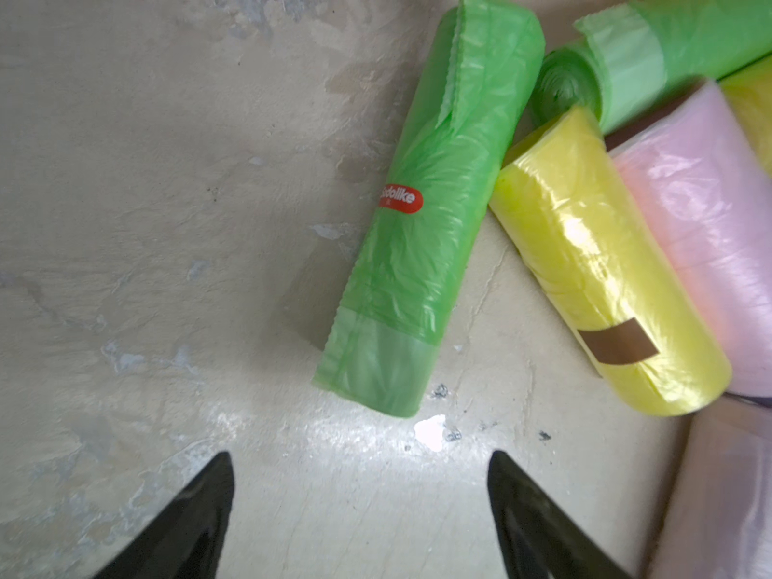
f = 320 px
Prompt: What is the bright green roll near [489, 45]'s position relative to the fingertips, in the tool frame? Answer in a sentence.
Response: Travel 4.3 cm to the right, 10.5 cm up and 6.8 cm forward.

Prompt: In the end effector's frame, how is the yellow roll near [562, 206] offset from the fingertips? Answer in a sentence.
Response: Using the gripper's own axes, the move from the fingertips to the yellow roll near [562, 206] is 7.5 cm to the right, 5.7 cm up and 5.6 cm forward.

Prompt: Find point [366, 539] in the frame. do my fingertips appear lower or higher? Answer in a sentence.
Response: The fingertips are higher in the frame.

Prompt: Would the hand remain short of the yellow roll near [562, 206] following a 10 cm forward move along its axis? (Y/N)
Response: N

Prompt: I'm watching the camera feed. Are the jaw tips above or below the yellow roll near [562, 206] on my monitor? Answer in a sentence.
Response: The jaw tips appear below the yellow roll near [562, 206] in the picture.

